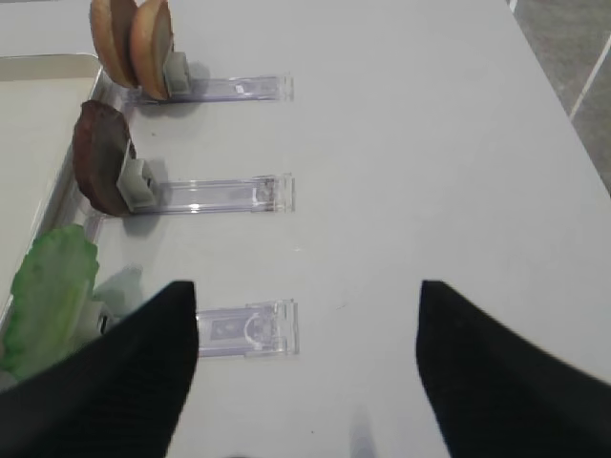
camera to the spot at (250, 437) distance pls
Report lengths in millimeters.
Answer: It's about 295 millimeters away.
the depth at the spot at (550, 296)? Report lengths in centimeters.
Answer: That's 34.8 centimeters.
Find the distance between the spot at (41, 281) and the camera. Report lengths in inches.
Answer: I'd say 10.3 inches.
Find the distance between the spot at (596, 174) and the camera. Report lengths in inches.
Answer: Somewhere near 16.4 inches.
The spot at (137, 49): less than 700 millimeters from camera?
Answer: yep
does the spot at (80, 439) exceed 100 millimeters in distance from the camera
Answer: nope
